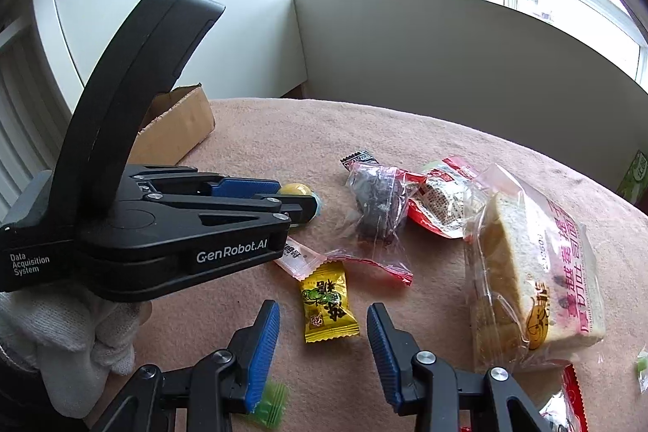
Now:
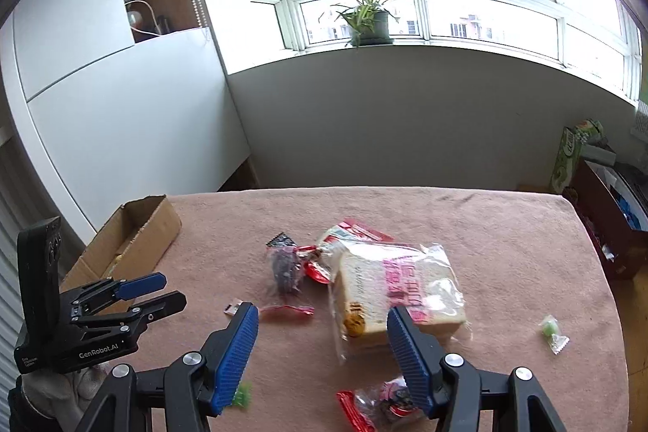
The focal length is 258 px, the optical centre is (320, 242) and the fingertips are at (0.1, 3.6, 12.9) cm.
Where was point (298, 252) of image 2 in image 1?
[401, 179]
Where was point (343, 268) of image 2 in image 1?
[504, 219]
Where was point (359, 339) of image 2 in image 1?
[533, 351]
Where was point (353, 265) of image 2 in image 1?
[515, 220]
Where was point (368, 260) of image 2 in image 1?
[529, 218]
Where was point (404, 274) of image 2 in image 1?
[573, 253]
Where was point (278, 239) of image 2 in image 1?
[358, 158]
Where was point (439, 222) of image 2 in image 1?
[556, 196]
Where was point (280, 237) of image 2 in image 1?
[361, 155]
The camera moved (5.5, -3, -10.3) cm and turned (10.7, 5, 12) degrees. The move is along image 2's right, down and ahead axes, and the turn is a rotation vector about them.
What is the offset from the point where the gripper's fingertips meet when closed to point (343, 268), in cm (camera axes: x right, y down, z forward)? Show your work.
Match in image 1: (504, 219)
Lens distortion: too large to triangulate
Depth ≈ 20.6 cm
Right of the camera = (x - centre x) × depth / focal length = (343 - 320) × 20.6 / 258 = 1.8 cm
Down from the camera = (y - centre y) × depth / focal length = (268 - 242) × 20.6 / 258 = 2.1 cm
From the fingertips = (right, down, depth) - fingertips = (1.8, 2.1, 20.6) - (0.1, 3.6, 12.9) = (1.7, -1.5, 7.7) cm
If I closed now, would that point be between the fingertips? no
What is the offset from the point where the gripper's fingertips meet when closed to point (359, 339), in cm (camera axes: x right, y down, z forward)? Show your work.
Match in image 1: (533, 351)
Lens distortion: too large to triangulate
Depth ≈ 16.8 cm
Right of the camera ≈ 2.7 cm
Down from the camera ≈ 6.7 cm
From the fingertips = (right, down, depth) - fingertips = (2.7, 6.7, 16.8) - (0.1, 3.6, 12.9) = (2.6, 3.1, 3.9) cm
If I closed now, would that point be between the fingertips? no
